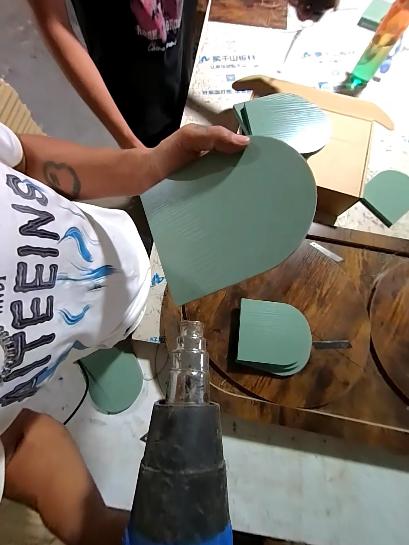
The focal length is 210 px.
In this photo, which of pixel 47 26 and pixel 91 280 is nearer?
pixel 91 280

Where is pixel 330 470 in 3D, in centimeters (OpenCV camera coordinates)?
(32.2, 50.7, 53.8)

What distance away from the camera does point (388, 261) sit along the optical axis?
615 millimetres

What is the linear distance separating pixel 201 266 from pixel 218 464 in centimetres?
16.4

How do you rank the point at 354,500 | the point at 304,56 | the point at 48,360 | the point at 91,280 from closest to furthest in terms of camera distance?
the point at 48,360 < the point at 91,280 < the point at 354,500 < the point at 304,56

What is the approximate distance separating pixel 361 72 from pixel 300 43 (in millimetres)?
276

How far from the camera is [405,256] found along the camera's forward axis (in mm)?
612

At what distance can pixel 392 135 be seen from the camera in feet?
2.410

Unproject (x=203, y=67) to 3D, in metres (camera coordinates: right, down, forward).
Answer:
(-0.003, -0.799, 0.818)

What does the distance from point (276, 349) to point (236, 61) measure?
3.515ft

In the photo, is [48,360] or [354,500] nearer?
[48,360]

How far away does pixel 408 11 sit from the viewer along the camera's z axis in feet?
2.012

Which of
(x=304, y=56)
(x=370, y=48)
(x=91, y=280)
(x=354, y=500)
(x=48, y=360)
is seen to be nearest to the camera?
(x=48, y=360)

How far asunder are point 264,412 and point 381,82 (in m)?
1.223

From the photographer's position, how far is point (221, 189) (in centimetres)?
22.7

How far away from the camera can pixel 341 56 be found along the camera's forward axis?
0.829m

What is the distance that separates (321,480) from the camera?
53.4cm

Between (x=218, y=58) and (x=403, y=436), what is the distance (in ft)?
4.380

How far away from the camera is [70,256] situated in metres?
0.241

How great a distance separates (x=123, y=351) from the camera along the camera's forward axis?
0.613 m

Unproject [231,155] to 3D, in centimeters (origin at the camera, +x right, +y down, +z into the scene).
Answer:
(2.9, -12.2, 21.9)

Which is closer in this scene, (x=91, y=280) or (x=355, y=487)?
(x=91, y=280)

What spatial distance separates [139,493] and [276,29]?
140.0 centimetres
